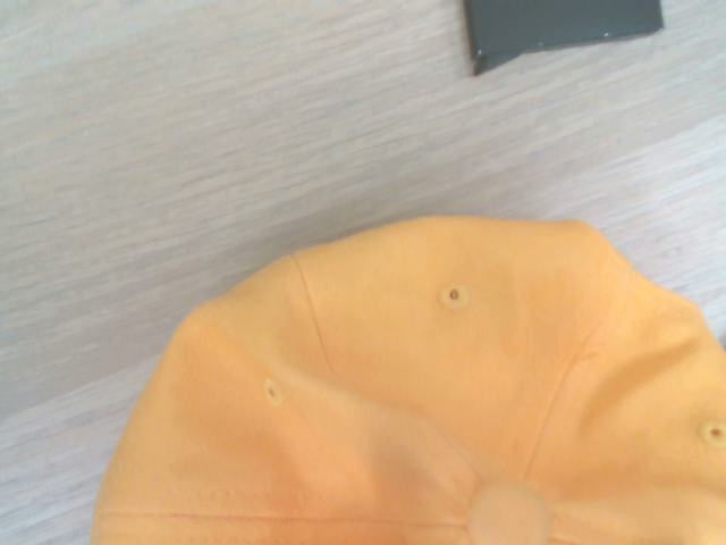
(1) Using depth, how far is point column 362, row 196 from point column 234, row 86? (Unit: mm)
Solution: ~57 mm
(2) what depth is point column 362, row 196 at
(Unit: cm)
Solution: About 23.4 cm.
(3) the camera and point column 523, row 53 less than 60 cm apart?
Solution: yes
